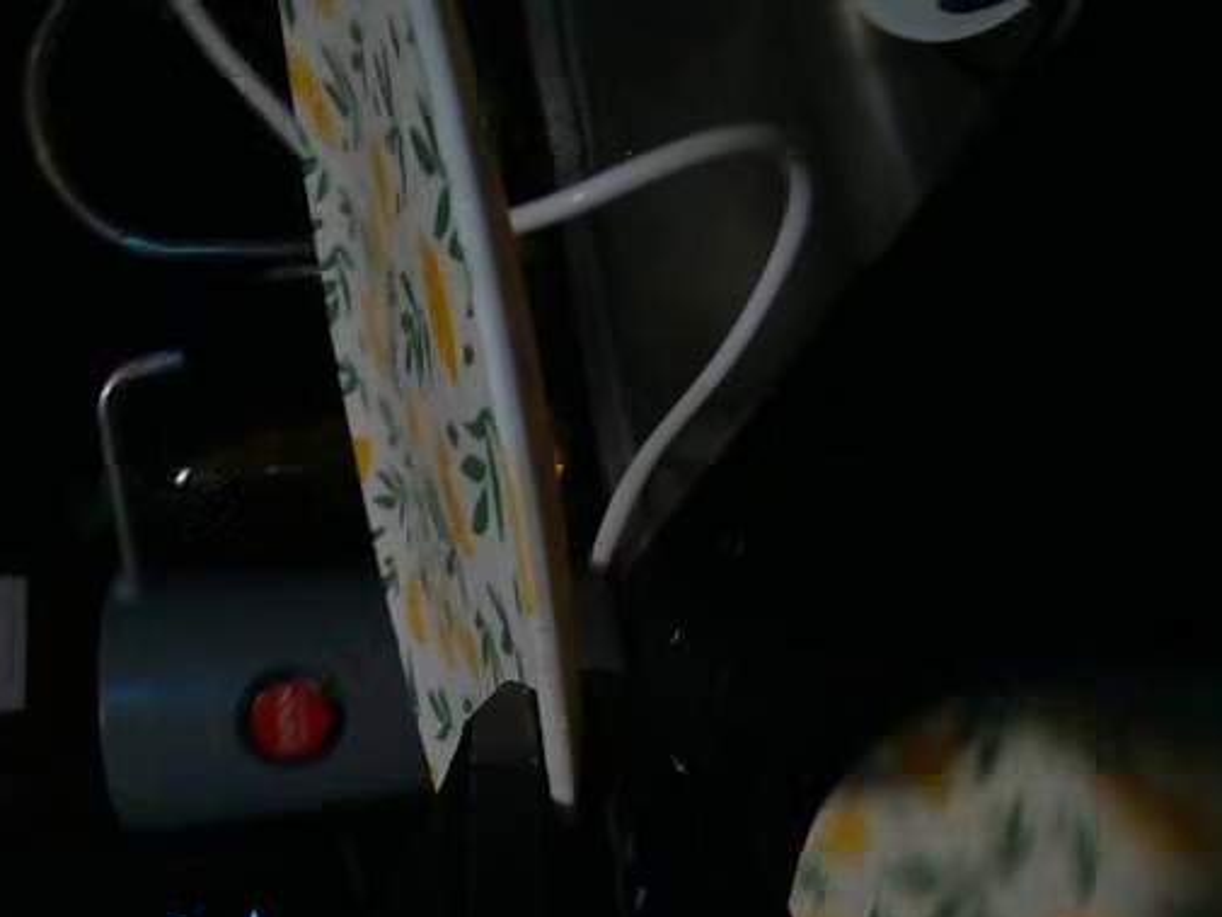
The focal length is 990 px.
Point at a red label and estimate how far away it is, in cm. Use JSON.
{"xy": [291, 714], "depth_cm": 43.4}
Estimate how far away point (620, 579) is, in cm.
49.6
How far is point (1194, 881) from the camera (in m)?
0.149
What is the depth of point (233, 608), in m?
0.455
